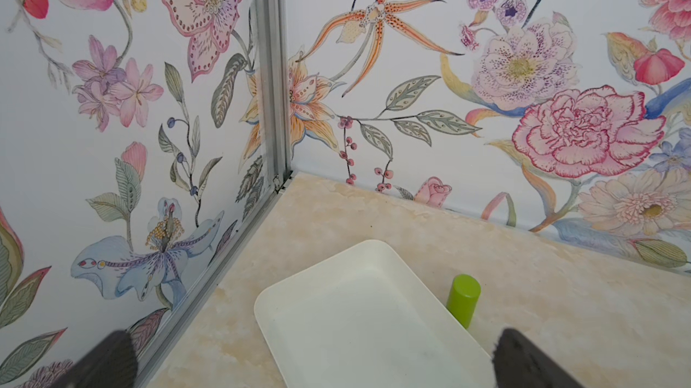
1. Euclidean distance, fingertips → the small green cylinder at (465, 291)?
36.3 centimetres in a straight line.
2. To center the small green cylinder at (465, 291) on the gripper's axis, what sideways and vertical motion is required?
To center the small green cylinder at (465, 291) on the tool axis, the gripper moves 16.4 centimetres right and 23.0 centimetres down.
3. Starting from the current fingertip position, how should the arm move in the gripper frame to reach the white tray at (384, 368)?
Go 7.3 centimetres right, 28.9 centimetres down and 18.5 centimetres forward.
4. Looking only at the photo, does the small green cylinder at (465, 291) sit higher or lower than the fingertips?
The small green cylinder at (465, 291) is higher in the photo.
